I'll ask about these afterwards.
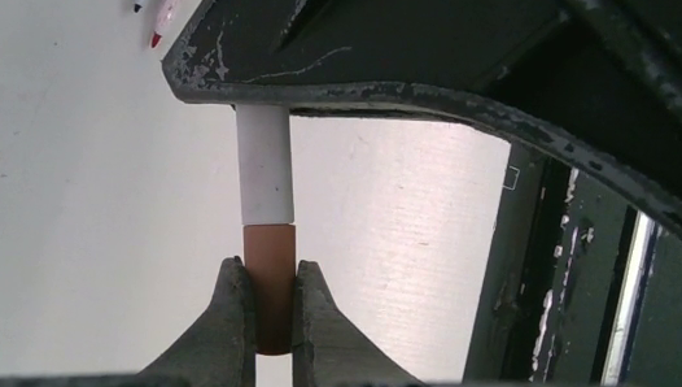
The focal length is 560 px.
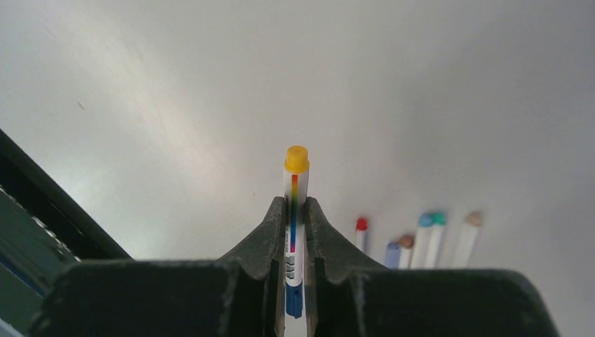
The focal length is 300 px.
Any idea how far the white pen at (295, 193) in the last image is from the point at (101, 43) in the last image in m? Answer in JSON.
{"value_m": 0.203}
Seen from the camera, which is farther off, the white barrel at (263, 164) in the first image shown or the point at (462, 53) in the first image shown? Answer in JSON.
{"value": "white barrel at (263, 164) in the first image shown"}
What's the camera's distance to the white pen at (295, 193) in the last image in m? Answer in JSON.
{"value_m": 0.128}
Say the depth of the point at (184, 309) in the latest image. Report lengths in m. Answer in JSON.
{"value_m": 0.031}
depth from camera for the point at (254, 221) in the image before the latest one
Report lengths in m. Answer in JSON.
{"value_m": 0.128}
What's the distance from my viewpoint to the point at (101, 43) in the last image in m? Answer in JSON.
{"value_m": 0.223}
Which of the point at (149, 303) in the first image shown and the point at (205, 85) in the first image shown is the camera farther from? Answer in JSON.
{"value": "point at (149, 303) in the first image shown"}
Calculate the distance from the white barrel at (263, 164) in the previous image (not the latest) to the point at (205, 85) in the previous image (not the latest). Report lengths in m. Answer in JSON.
{"value_m": 0.022}
